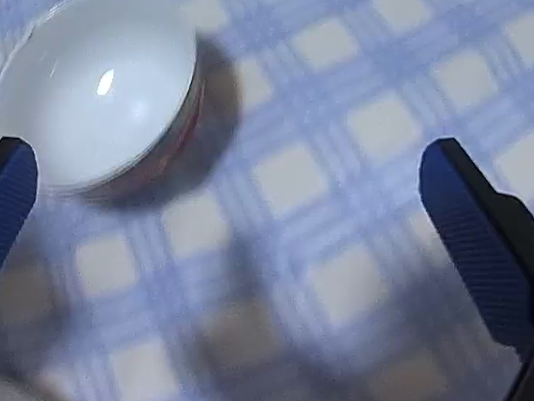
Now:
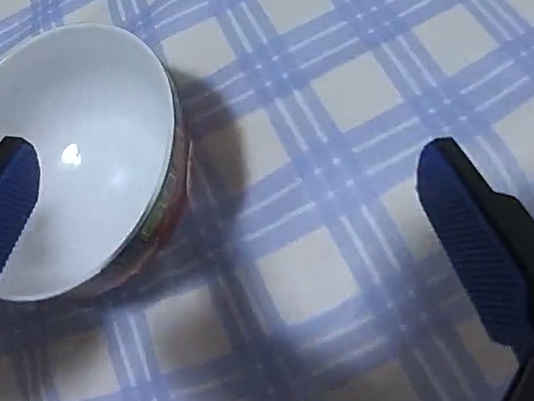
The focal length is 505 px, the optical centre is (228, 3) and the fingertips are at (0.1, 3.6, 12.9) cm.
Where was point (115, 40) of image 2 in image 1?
[141, 0]
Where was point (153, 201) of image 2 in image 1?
[167, 128]
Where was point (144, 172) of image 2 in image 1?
[162, 105]
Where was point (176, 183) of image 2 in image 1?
[188, 119]
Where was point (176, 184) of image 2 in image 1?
[188, 119]
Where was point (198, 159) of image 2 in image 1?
[203, 96]
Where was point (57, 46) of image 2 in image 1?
[95, 3]
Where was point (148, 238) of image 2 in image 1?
[160, 153]
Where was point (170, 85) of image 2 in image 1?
[189, 44]
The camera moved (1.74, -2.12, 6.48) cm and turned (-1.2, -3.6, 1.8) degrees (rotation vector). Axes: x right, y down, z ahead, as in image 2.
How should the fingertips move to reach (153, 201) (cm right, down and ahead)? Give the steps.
Same point in image 1: (167, 128)
Lens distortion: too large to triangulate
Estimated depth ~ 13.7 cm
Right of the camera ~ -2.2 cm
Down from the camera ~ 5.7 cm
Offset = (right, down, depth) - fingertips = (-2.2, 5.7, 13.7) - (0.1, 3.6, 12.9) = (-2.3, 2.1, 0.8) cm
If I closed now, would that point be between the fingertips? no
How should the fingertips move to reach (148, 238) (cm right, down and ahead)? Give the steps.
Same point in image 1: (160, 153)
Lens distortion: too large to triangulate
Estimated depth ~ 14.1 cm
Right of the camera ~ -2.5 cm
Down from the camera ~ 7.2 cm
Offset = (right, down, depth) - fingertips = (-2.5, 7.2, 14.1) - (0.1, 3.6, 12.9) = (-2.6, 3.6, 1.2) cm
If I closed now, would that point be between the fingertips? no
